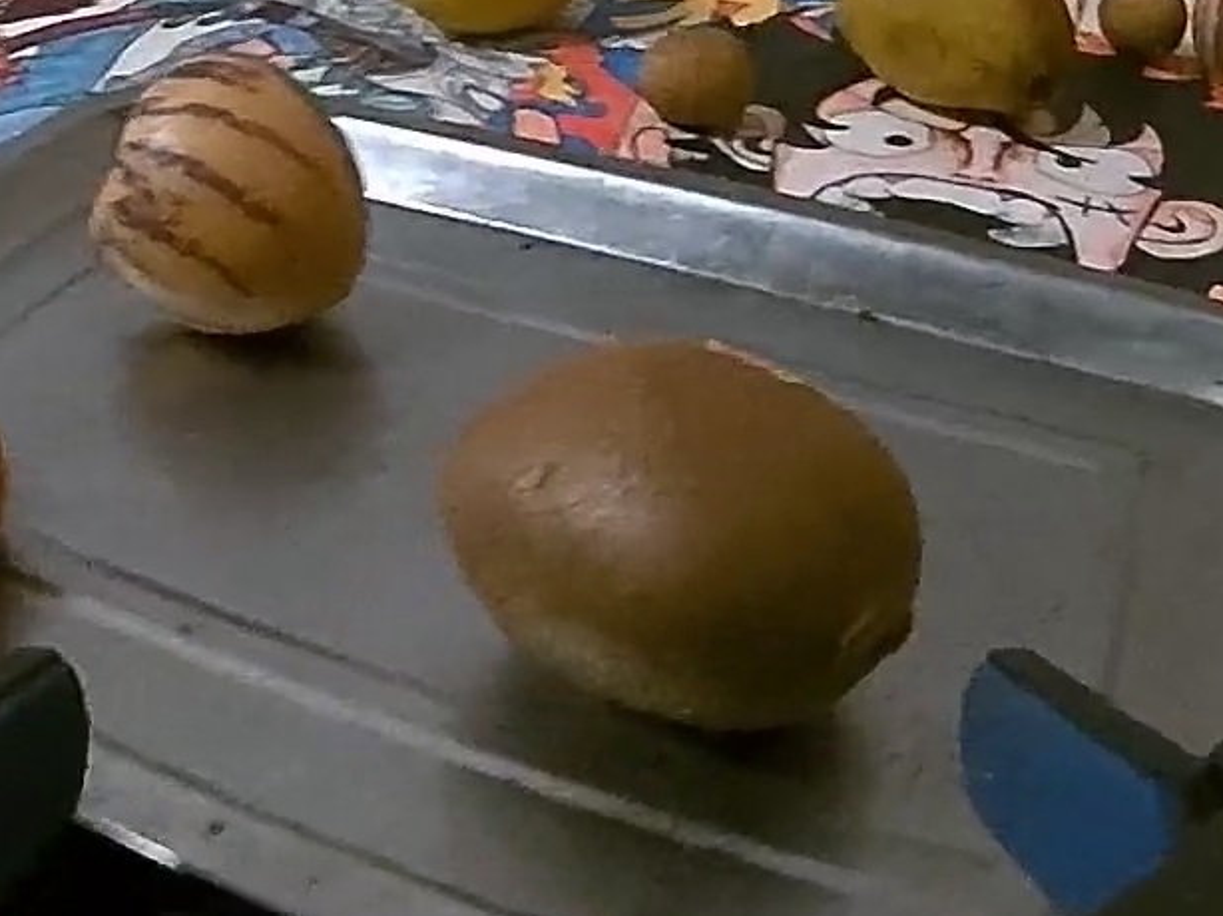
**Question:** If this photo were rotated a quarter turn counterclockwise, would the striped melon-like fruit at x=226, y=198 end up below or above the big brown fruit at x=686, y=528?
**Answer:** below

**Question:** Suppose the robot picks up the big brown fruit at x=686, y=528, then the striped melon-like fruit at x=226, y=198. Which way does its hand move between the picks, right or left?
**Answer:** left

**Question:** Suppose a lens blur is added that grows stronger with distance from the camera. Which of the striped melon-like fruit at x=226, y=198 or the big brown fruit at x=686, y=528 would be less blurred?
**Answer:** the big brown fruit

